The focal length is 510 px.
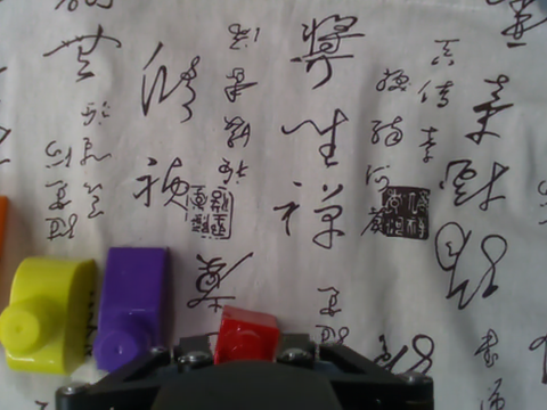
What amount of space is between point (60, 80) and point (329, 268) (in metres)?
0.197

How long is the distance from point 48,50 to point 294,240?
0.612ft

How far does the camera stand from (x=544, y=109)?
30.6cm

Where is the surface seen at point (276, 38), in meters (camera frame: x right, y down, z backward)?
(0.002, -0.102, -0.313)

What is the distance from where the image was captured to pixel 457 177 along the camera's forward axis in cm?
31.7

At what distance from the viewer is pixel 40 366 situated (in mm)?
265

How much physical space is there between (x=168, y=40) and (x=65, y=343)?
182 mm

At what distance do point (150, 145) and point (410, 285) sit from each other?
0.581 feet

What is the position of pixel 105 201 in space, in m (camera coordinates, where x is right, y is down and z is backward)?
(-0.100, -0.002, -0.304)

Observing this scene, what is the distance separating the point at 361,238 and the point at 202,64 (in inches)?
5.62

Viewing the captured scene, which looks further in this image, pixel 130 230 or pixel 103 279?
pixel 130 230

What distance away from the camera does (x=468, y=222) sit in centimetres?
31.6

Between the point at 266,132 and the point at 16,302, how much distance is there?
166mm

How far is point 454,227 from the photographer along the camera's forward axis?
315mm

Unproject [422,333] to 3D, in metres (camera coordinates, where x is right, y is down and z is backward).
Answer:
(0.088, 0.076, -0.312)

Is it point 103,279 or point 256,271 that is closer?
point 103,279

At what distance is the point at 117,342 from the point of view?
25.0 centimetres

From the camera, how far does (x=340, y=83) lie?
1.031ft

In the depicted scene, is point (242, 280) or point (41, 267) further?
point (242, 280)

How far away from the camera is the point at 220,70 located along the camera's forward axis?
0.311 meters

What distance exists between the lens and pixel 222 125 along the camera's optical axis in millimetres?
310
